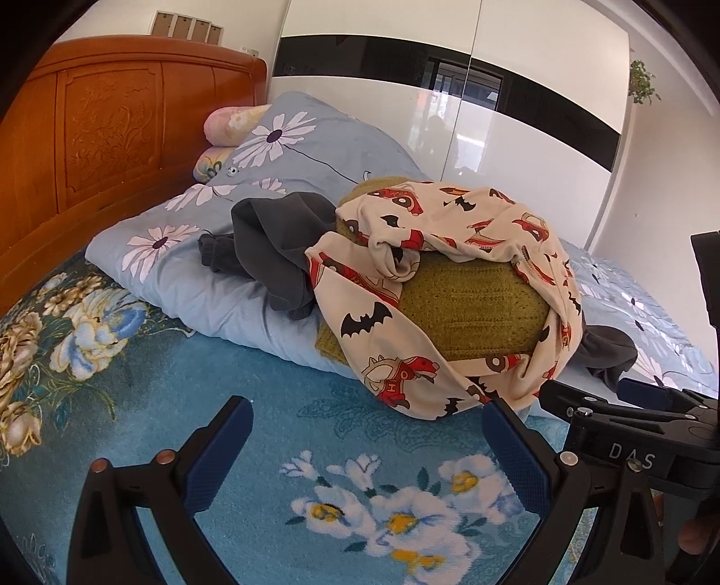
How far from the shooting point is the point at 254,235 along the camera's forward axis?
25.8 centimetres

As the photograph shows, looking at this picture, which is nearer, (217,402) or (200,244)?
(217,402)

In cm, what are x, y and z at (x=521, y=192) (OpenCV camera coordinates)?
(88.9, -69.7, 127.2)

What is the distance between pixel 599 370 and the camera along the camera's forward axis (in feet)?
0.950

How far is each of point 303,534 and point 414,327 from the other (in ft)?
0.614

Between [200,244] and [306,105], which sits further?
[306,105]

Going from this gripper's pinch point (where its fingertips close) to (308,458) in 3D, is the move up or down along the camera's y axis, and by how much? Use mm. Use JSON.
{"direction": "down", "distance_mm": 89}

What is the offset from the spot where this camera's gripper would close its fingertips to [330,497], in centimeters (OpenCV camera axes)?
(-2.8, 11.3, 5.8)

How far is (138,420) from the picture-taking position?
0.615ft

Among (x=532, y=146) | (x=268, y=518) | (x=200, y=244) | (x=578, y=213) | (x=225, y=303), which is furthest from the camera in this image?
(x=578, y=213)

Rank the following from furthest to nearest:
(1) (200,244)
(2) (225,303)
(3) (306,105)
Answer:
(3) (306,105), (1) (200,244), (2) (225,303)

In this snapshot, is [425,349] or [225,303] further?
[225,303]

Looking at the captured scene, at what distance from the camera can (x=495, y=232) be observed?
0.248 meters

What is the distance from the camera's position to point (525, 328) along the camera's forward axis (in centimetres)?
22.5

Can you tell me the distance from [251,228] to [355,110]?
1.373 m

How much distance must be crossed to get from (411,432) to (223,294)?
25.1 cm

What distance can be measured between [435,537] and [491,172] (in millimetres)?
1593

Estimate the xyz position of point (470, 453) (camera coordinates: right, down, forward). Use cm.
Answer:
(10.4, 13.6, 23.5)

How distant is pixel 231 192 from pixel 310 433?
0.506 m

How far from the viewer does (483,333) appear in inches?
9.23

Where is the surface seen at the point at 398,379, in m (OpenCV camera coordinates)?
(0.029, 0.054, 0.229)

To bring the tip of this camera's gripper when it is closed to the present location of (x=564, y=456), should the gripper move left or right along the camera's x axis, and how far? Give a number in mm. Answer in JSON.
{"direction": "right", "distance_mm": 61}

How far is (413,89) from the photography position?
1.067 metres

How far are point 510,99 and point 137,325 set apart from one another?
1.785 metres

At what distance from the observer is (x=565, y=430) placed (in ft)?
0.827

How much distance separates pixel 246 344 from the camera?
0.285 m

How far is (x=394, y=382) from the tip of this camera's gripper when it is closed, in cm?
10.5
